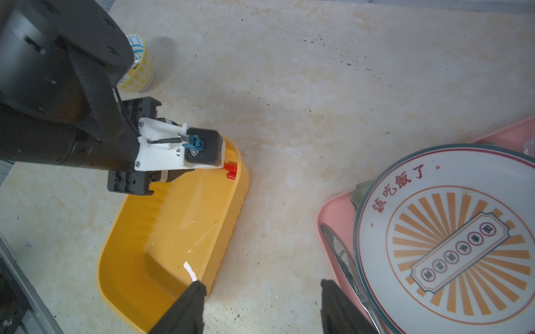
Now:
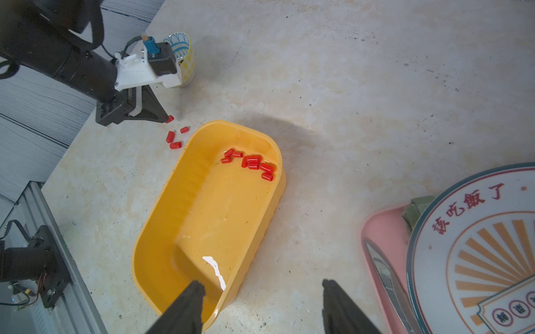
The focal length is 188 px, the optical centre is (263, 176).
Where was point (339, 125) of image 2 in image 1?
[295, 122]
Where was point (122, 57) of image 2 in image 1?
moved
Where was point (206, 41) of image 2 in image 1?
[163, 43]
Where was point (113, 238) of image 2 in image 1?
[77, 256]
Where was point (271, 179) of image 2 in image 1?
[234, 177]
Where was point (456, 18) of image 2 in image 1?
[386, 22]
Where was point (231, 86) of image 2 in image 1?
[192, 89]
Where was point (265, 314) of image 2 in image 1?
[238, 307]
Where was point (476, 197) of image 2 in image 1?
[404, 178]
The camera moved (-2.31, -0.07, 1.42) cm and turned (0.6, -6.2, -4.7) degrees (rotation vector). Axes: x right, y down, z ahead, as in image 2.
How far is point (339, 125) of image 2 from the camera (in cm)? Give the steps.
Match in image 1: (295, 122)
Lens distortion: small
Without the rotation = (295, 122) rotated by (-0.6, 6.2, 4.7) degrees = (321, 126)
Parallax in x = 321 - 339 = -18 px
Pixels from centre = 321 - 263 = 58 px
Depth = (focal length × move right - pixels from centre × move ahead) / parallax = (188 × (-2.31) - 58 × 1.42) / (-18) = (-434.28 - 82.36) / (-18) = -516.64 / (-18) = 28.7 cm
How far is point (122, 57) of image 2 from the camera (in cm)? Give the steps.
Match in image 1: it moved, so can't triangulate
Depth ≈ 27.6 cm
